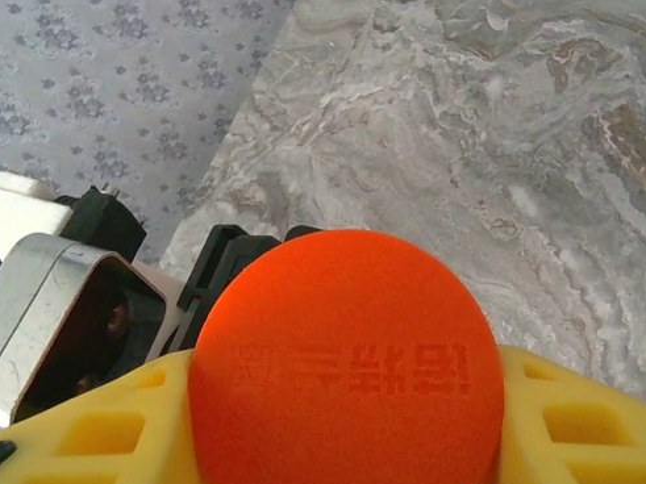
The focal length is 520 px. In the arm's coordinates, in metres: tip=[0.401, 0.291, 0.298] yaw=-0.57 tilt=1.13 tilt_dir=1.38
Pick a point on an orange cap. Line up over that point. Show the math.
Orange cap: pixel (347, 379)
Spot straight below the gripper: (341, 383)
Offset right in the picture: about 0.012 m
Offset up in the picture: about -0.003 m
Picture right, in the arm's axes = (cos(yaw), sin(yaw)) = (cos(-0.57), sin(-0.57)) = (0.842, -0.540)
Picture up, in the arm's axes = (-sin(yaw), cos(yaw)) = (0.540, 0.842)
Move = offset right * picture right + offset up * picture up = 0.012 * (0.842, -0.540) + (-0.003) * (0.540, 0.842) = (0.008, -0.009) m
Target = tip + move = (0.401, 0.291) + (0.008, -0.009) = (0.409, 0.282) m
Distance to move = sqrt(0.008^2 + (-0.009)^2) = 0.012 m
Already lined up (within 0.02 m)? 0.012 < 0.02, so yes
